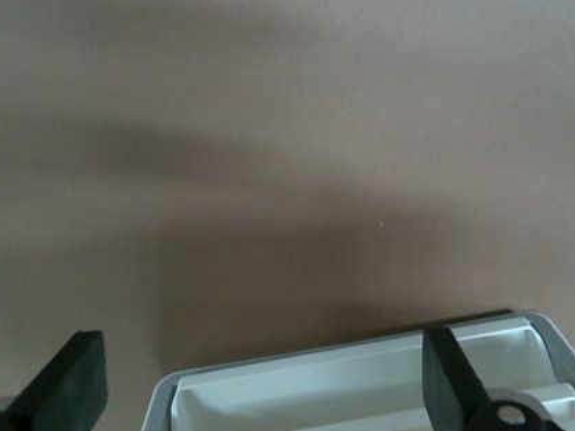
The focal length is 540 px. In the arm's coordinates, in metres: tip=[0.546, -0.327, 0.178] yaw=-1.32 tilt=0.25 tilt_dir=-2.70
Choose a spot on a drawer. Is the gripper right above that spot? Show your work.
Drawer: pixel (338, 401)
Spot straight below the gripper: (268, 137)
Gap right in the picture ~ 0.042 m
Gap up in the picture ~ -0.188 m
Picture right, in the arm's axes = (cos(yaw), sin(yaw)) = (cos(-1.32), sin(-1.32)) = (0.248, -0.969)
Picture up, in the arm's axes = (-sin(yaw), cos(yaw)) = (0.969, 0.248)
Move = gap right * picture right + gap up * picture up = 0.042 * (0.248, -0.969) + (-0.188) * (0.969, 0.248) = (-0.172, -0.087) m
Goal = tip + move = (0.546, -0.327) + (-0.172, -0.087) = (0.374, -0.414) m
Length of the move = sqrt((-0.172)**2 + (-0.087)**2) = 0.193 m
Lined up (within 0.02 m)? 0.193 >= 0.02, so no
